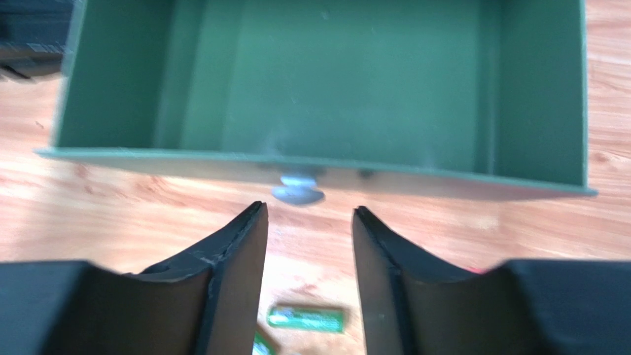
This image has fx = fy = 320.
how far left or right do the fingers have to go to be in line with the green tube
[cm] Count right as positive. -> -0.4
Forward distance along the tool axis, fingertips to the drawer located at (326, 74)? [cm] -> 6.9
How far does the drawer sit to either side of the jaws? [cm] Use signs: + is right. -> 0.9
